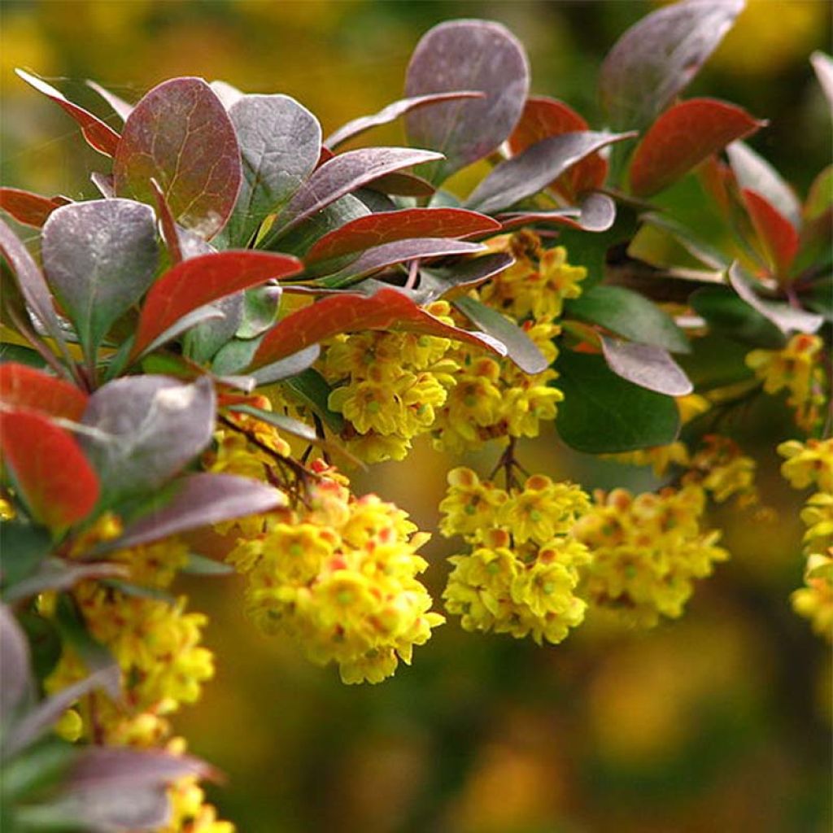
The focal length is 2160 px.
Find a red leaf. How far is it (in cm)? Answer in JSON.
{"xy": [355, 320], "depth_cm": 29.1}
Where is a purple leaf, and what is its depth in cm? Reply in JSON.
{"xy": [202, 508], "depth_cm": 25.9}
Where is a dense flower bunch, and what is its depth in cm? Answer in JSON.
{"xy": [330, 565], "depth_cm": 27.8}
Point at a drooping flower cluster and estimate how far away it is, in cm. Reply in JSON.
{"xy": [497, 378], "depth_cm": 33.4}
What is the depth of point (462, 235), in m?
0.31
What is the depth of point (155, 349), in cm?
28.5
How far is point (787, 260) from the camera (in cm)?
38.3
